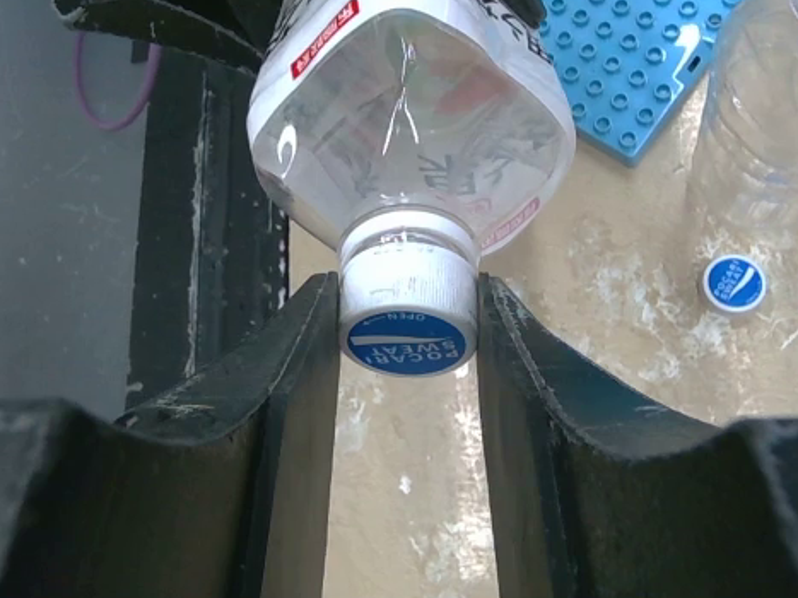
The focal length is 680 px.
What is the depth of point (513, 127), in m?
0.171
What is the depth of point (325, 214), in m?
0.174
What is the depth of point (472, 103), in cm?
16.4
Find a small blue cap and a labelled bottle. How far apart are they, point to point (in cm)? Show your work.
Small blue cap: at (735, 284), depth ≈ 32.8 cm
Labelled bottle: at (412, 127), depth ≈ 15.9 cm
Gap in the image plane ≈ 16.7 cm
Depth gap = 32.8 - 15.9 = 16.9 cm
Total distance = sqrt(gap in the image plane^2 + depth gap^2) = sqrt(16.7^2 + 16.9^2) = 23.8 cm
